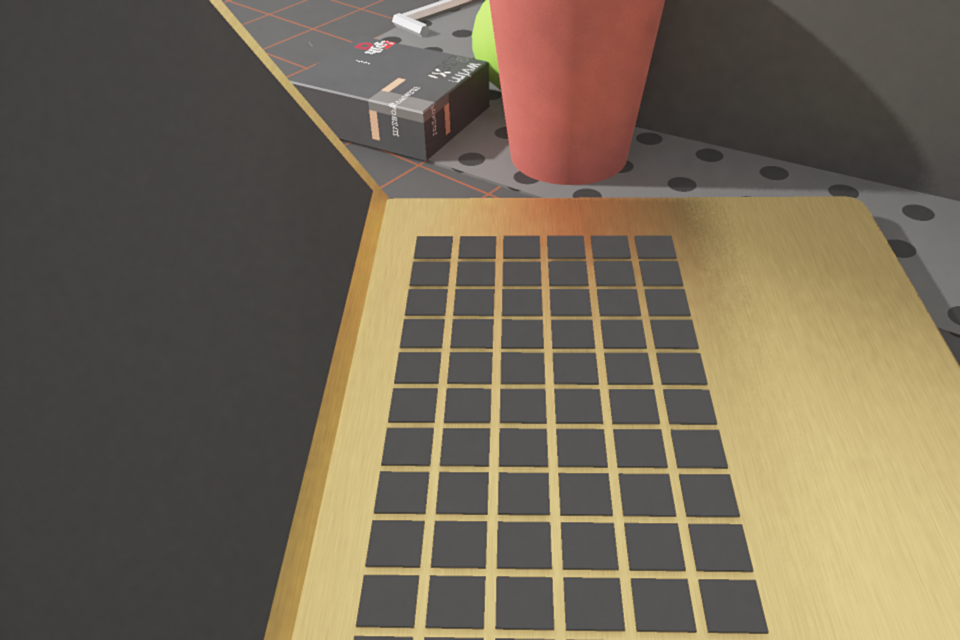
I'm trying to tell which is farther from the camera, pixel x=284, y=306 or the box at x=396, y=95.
box at x=396, y=95
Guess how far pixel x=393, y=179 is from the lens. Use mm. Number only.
442
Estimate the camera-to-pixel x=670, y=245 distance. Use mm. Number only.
366
